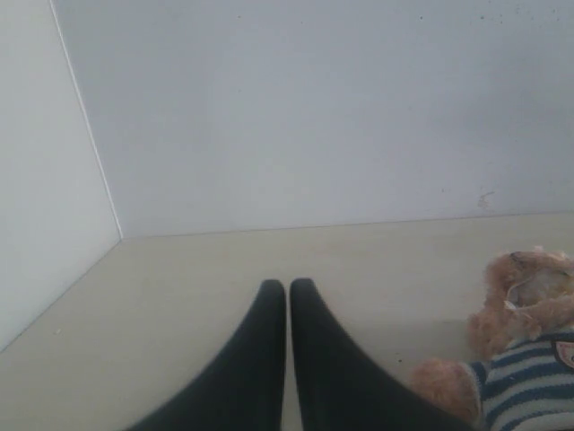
<question>More than 110 centimeters between the camera and the side wall at (45, 180)? Answer yes or no.</question>
<answer>no</answer>
<question>More than 160 centimeters between the camera and the point at (128, 121)? Answer yes or no.</question>
<answer>no</answer>
<question>More than 26 centimeters between the camera and the point at (69, 382)? Answer yes or no.</question>
<answer>yes</answer>
<question>More than 90 centimeters between the camera and the point at (384, 176)? Answer yes or no.</question>
<answer>no</answer>
